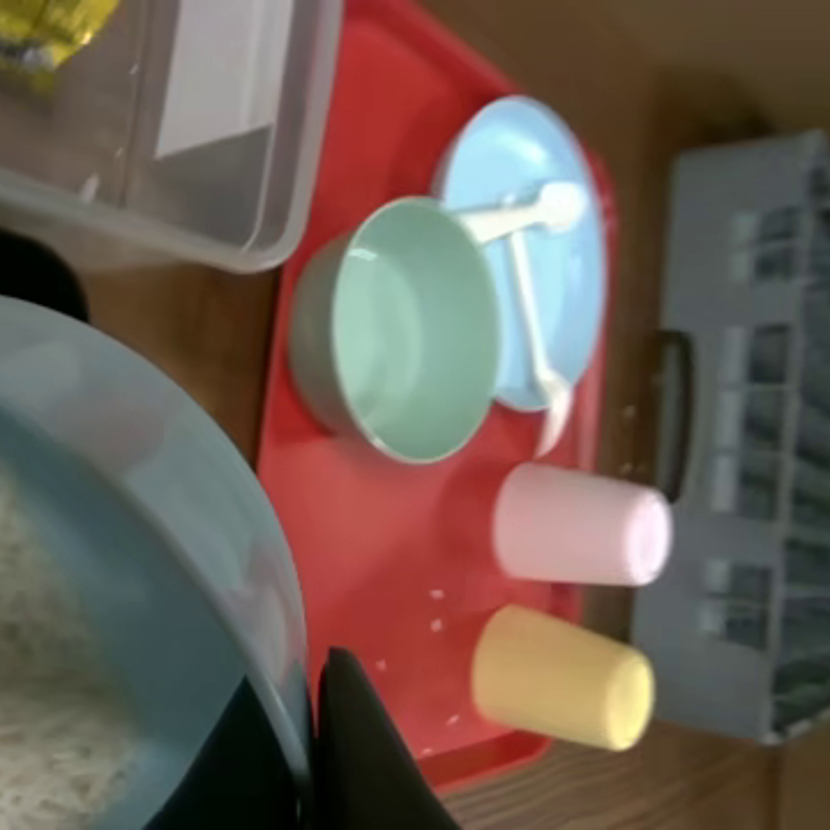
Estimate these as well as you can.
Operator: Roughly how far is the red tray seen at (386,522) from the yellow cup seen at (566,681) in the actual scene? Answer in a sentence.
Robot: The straight-line distance between the red tray seen at (386,522) and the yellow cup seen at (566,681) is 14 cm.
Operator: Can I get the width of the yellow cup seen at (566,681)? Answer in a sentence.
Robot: The physical width of the yellow cup seen at (566,681) comes out to 6 cm.
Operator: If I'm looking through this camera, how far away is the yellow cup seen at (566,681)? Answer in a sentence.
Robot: The distance from the camera to the yellow cup seen at (566,681) is 41 cm.
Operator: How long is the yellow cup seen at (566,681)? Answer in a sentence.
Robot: The length of the yellow cup seen at (566,681) is about 10 cm.
